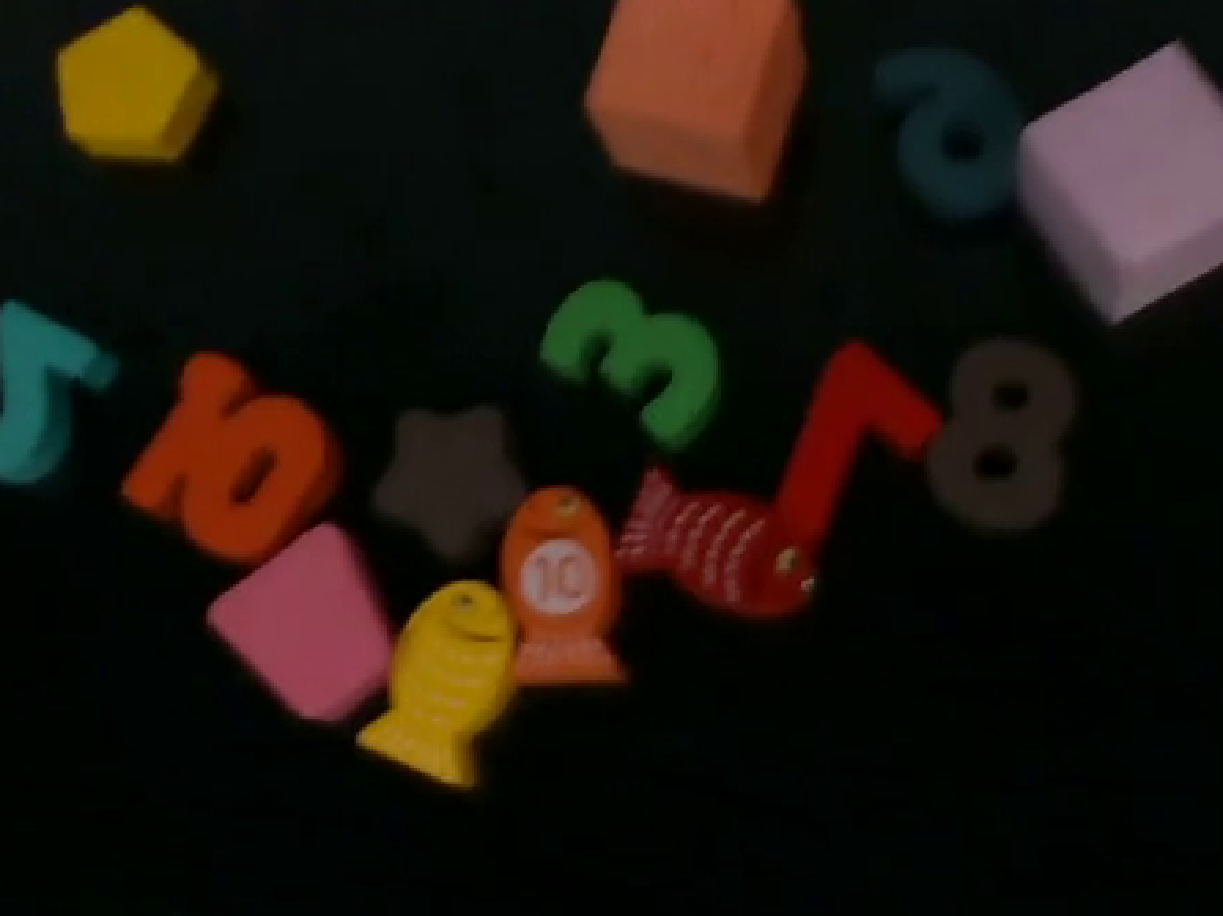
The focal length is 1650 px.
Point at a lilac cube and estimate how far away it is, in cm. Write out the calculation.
Position in the image: (1147, 179)
Edges: (1088, 93), (1206, 271)
Apparent size = sqrt((1206 - 1088)^2 + (271 - 93)^2) = 214 px
Physical size: about 4.8 cm
Distance = focal length * physical size / apparent size = 1650 * 4.8 / 214 = 37.0 cm
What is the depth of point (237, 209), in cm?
41.3
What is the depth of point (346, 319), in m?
0.40
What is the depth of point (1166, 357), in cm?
37.2
